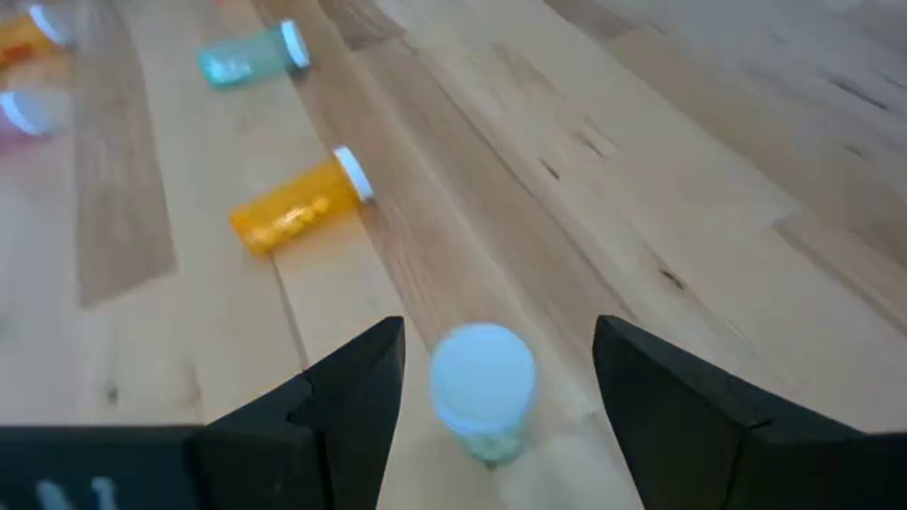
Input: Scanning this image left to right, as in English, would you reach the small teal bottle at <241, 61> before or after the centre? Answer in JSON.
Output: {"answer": "before"}
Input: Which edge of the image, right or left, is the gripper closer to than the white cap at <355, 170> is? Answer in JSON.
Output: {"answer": "right"}
